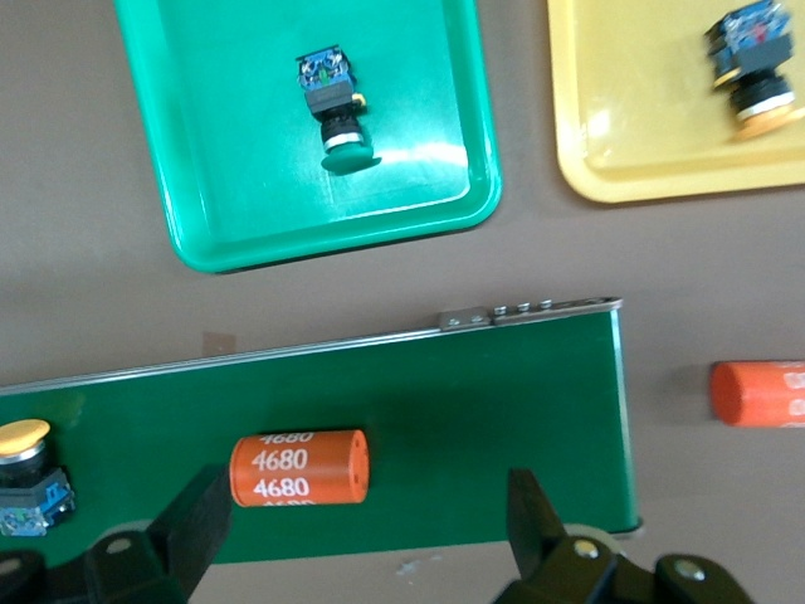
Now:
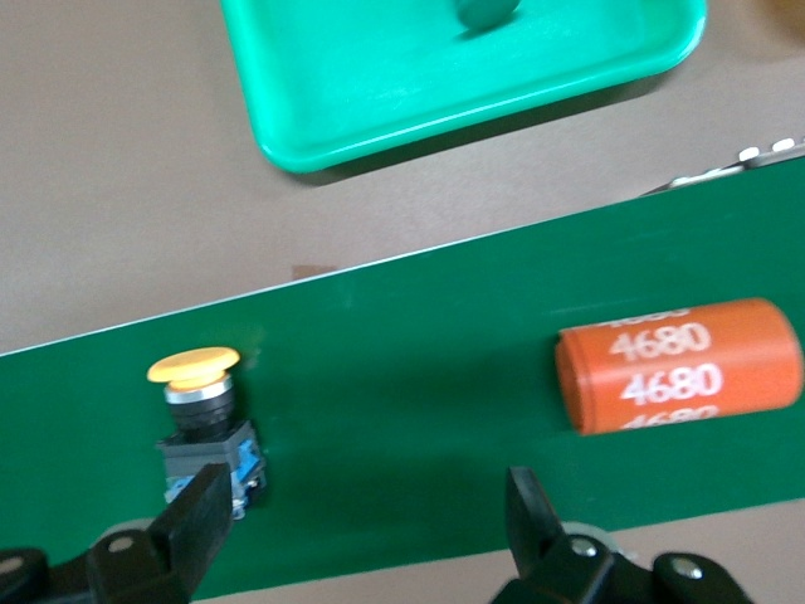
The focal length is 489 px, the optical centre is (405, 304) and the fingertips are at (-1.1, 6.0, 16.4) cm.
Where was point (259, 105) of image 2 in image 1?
[174, 218]
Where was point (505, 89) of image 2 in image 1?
[358, 225]
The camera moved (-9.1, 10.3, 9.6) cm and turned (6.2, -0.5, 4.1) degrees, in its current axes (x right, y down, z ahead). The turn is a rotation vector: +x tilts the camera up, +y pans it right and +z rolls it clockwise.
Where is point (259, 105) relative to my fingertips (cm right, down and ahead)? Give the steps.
Same point in image 1: (174, 218)
Lens distortion: small
Without the rotation = (174, 218) rotated by (-6.2, 0.5, -4.1) degrees = (178, 288)
Parallax in y = 288 − 105 = 183 px
Pixels from centre = 288 − 304 = -16 px
Depth = (focal length × move down − pixels from centre × move ahead) ÷ parallax = (489 × 10.3 − (-16) × 9.6) ÷ 183 = (5036.7 − (-153.6)) ÷ 183 = 5190.3 ÷ 183 = 28.4 cm
Right of the camera ≈ -8.6 cm
Down from the camera ≈ -11.7 cm
From the fingertips = (right, down, depth) − fingertips = (-8.6, -11.7, 28.4) − (-1.1, 6.0, 16.4) = (-7.5, -17.7, 12.0) cm
Would the fingertips close on that exact spot? no
